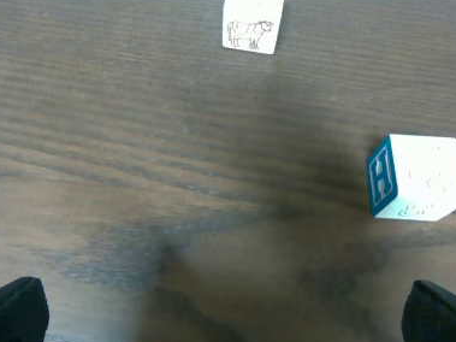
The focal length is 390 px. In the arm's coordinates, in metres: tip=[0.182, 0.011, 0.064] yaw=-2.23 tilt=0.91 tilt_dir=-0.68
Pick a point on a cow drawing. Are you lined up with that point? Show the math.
Cow drawing: pixel (241, 30)
Spot straight below the gripper: (214, 323)
Error right in the picture ≈ 0.012 m
Error up in the picture ≈ 0.147 m
Picture right, in the arm's axes = (cos(yaw), sin(yaw)) = (cos(-2.23), sin(-2.23)) = (-0.612, -0.790)
Picture up, in the arm's axes = (-sin(yaw), cos(yaw)) = (0.790, -0.612)
Move = error right * picture right + error up * picture up = 0.012 * (-0.612, -0.790) + 0.147 * (0.790, -0.612) = (0.109, -0.099) m
Goal = tip + move = (0.182, 0.011) + (0.109, -0.099) = (0.291, -0.088) m
Length of the move = sqrt(0.109^2 + (-0.099)^2) = 0.147 m
Lined up (within 0.02 m)? 0.147 >= 0.02, so no
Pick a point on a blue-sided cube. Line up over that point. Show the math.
Blue-sided cube: pixel (380, 166)
Spot straight below the gripper: (214, 323)
Error right in the picture ≈ 0.075 m
Error up in the picture ≈ 0.066 m
Picture right, in the arm's axes = (cos(yaw), sin(yaw)) = (cos(-2.23), sin(-2.23)) = (-0.612, -0.790)
Picture up, in the arm's axes = (-sin(yaw), cos(yaw)) = (0.790, -0.612)
Move = error right * picture right + error up * picture up = 0.075 * (-0.612, -0.790) + 0.066 * (0.790, -0.612) = (0.006, -0.100) m
Goal = tip + move = (0.182, 0.011) + (0.006, -0.100) = (0.188, -0.089) m
Length of the move = sqrt(0.006^2 + (-0.100)^2) = 0.100 m
Already lined up (within 0.02 m)? 0.100 >= 0.02, so no
